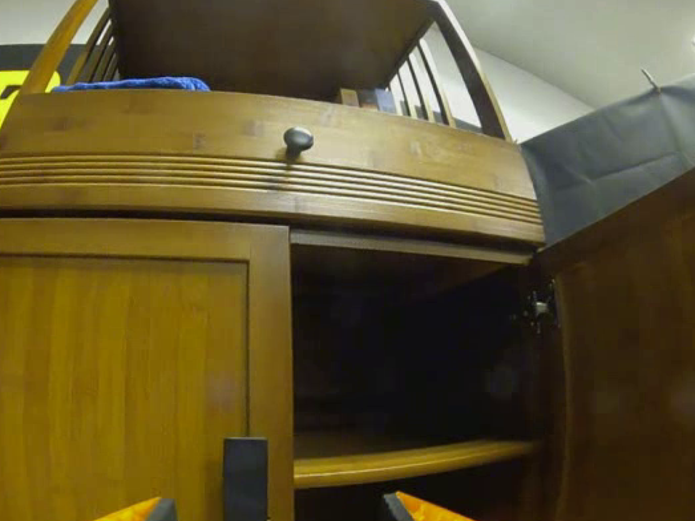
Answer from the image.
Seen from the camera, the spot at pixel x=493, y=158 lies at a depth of 470 millimeters.
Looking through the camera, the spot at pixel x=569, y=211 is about 1300 millimeters away.
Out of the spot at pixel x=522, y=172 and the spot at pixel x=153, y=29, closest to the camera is the spot at pixel x=522, y=172.
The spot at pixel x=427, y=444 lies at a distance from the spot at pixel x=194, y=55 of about 849 millimeters.
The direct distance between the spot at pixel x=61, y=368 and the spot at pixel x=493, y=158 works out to 492 millimeters.
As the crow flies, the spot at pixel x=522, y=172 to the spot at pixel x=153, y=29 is 690 millimeters.
